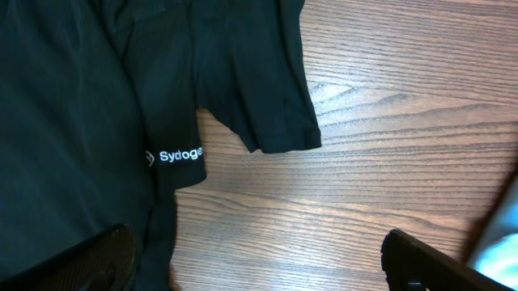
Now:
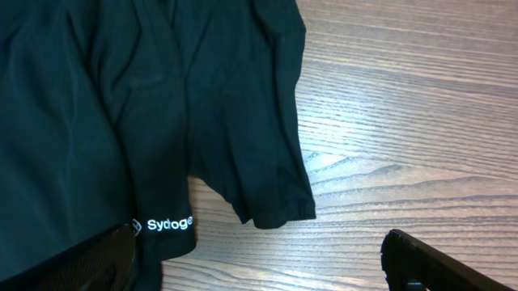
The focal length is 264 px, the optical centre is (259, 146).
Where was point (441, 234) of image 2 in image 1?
[443, 161]
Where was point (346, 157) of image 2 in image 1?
[352, 87]
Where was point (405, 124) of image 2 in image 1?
[413, 51]
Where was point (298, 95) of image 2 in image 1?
[303, 25]
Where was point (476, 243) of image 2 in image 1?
[477, 169]
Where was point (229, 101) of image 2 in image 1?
[233, 30]
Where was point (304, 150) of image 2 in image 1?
[310, 81]
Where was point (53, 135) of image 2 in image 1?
[62, 71]
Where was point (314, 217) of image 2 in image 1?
[319, 145]
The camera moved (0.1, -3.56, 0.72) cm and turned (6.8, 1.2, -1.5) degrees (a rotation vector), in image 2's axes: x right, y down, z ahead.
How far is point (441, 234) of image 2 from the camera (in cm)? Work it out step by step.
Match in image 1: (443, 161)
Lens distortion: small
Corrected for the turn = (443, 161) rotated by (-6.8, -1.2, 1.5) degrees = (437, 197)
Parallax in y = 197 - 234 = -37 px
Pixels from centre = 197 - 146 = 51 px
Depth = (focal length · move down - pixels from centre · move ahead) / parallax = (264 · (-3.56) - 51 · 0.72) / (-37) = (-939.84 - 36.72) / (-37) = -976.56 / (-37) = 26.4 cm
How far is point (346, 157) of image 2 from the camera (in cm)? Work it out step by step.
Match in image 1: (352, 87)
Lens distortion: small
Corrected for the turn = (352, 87) rotated by (-6.8, -1.2, 1.5) degrees = (345, 122)
Parallax in y = 122 - 157 = -35 px
Pixels from centre = 122 - 146 = -24 px
Depth = (focal length · move down - pixels from centre · move ahead) / parallax = (264 · (-3.56) - (-24) · 0.72) / (-35) = (-939.84 - (-17.28)) / (-35) = -922.56 / (-35) = 26.4 cm
